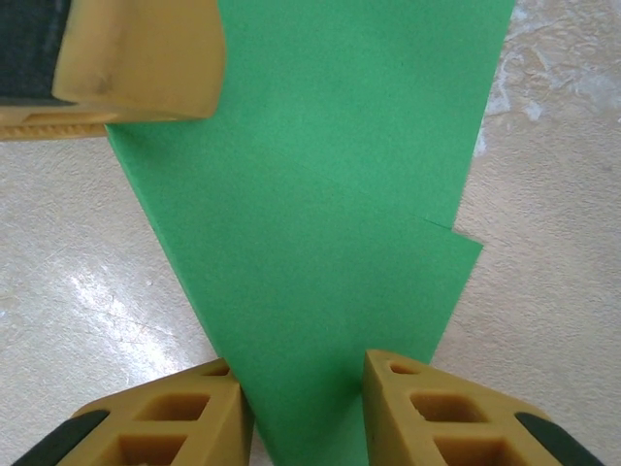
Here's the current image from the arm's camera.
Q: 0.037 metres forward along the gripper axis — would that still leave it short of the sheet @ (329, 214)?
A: No
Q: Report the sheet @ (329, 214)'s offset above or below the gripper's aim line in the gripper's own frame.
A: Up 0.034 metres
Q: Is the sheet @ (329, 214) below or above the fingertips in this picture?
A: Above
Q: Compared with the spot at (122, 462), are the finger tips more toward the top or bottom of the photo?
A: Top
